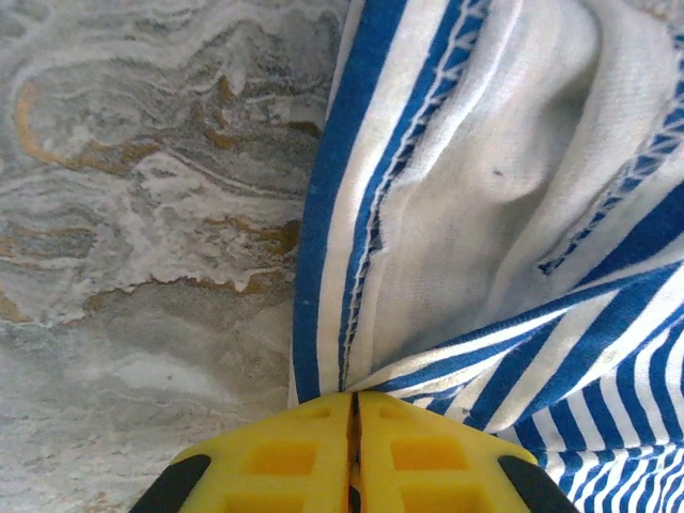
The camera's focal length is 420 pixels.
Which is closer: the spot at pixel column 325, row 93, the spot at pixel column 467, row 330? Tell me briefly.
Looks like the spot at pixel column 325, row 93.
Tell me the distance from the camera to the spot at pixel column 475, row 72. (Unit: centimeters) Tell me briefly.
6.2 cm from the camera.
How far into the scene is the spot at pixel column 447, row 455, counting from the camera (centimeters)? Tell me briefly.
About 6.8 cm from the camera.
